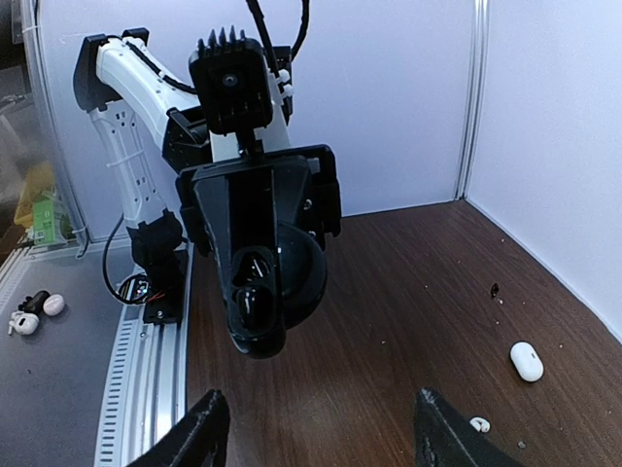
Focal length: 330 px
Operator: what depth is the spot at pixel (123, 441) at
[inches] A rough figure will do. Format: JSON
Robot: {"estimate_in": 12}
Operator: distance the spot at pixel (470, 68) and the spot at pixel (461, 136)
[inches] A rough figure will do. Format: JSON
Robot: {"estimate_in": 7}
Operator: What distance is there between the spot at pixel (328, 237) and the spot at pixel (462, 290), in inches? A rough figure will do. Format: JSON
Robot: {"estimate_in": 12}
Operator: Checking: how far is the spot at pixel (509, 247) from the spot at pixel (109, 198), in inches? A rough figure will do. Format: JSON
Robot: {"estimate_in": 36}
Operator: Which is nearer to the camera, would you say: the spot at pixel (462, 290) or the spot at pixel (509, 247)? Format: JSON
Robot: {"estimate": "spot at pixel (462, 290)"}
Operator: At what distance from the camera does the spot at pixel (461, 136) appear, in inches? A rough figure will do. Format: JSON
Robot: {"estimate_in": 32}
